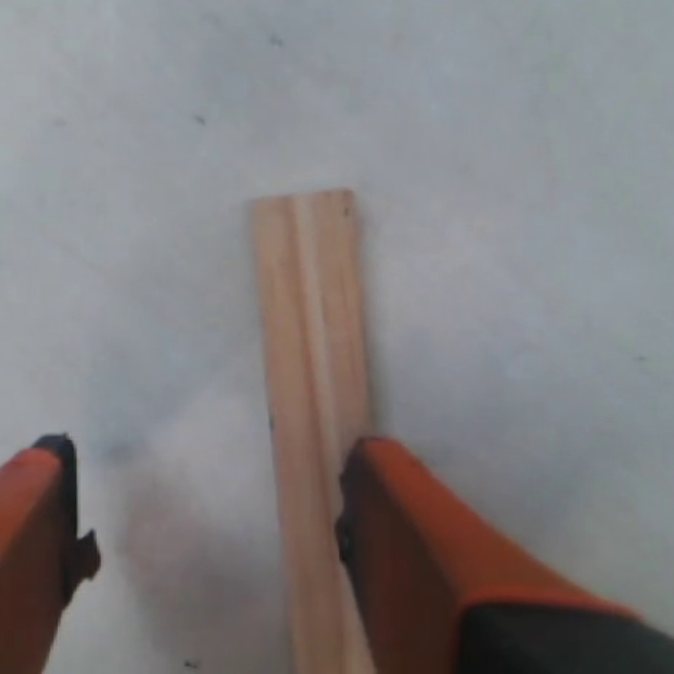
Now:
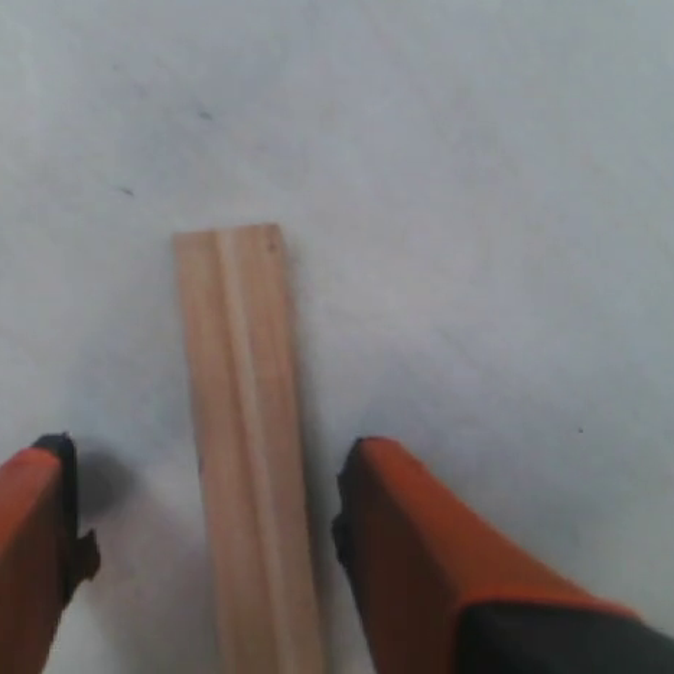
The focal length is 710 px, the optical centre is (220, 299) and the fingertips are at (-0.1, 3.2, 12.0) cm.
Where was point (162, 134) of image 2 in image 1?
[234, 62]
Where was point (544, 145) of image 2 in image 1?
[616, 71]
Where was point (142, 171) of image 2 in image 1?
[213, 99]
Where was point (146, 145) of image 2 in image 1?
[218, 73]
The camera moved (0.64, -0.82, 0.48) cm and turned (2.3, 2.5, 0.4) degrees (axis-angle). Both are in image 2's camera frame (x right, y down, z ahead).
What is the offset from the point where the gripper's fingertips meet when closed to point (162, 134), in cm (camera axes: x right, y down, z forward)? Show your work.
Same point in image 1: (234, 62)
Lens distortion: small
With the camera's turn undone = (234, 62) rotated by (-2.3, -2.5, -0.4) degrees = (201, 93)
Shift in y = 93 - 134 = -41 px
Pixels from centre = 93 - 299 = -206 px
Depth = (focal length * move down - pixels from centre * move ahead) / shift = (710 * (-0.82) - (-206) * 0.48) / (-41) = (-582.2 - (-98.88)) / (-41) = -483.32 / (-41) = 11.8 cm
Right of the camera = (x - centre x) * depth / focal length = (162 - 220) * 11.8 / 710 = -1.0 cm
Down from the camera = (y - centre y) * depth / focal length = (134 - 299) * 11.8 / 710 = -2.7 cm
Offset = (right, down, depth) - fingertips = (-1.0, -2.7, 11.8) - (-0.1, 3.2, 12.0) = (-0.9, -5.9, -0.2) cm
Between the fingers? no
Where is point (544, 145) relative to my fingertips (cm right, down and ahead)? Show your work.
Same point in image 1: (616, 71)
Lens distortion: small
With the camera's turn undone = (616, 71) rotated by (-2.3, -2.5, -0.4) degrees = (571, 104)
Shift in y = 104 - 145 = -41 px
Pixels from centre = 104 - 299 = -195 px
Depth = (focal length * move down - pixels from centre * move ahead) / shift = (710 * (-0.82) - (-195) * 0.48) / (-41) = (-582.2 - (-93.6)) / (-41) = -488.6 / (-41) = 11.9 cm
Right of the camera = (x - centre x) * depth / focal length = (544 - 220) * 11.9 / 710 = 5.4 cm
Down from the camera = (y - centre y) * depth / focal length = (145 - 299) * 11.9 / 710 = -2.6 cm
Offset = (right, down, depth) - fingertips = (5.4, -2.6, 11.9) - (-0.1, 3.2, 12.0) = (5.5, -5.8, -0.1) cm
Between the fingers? no
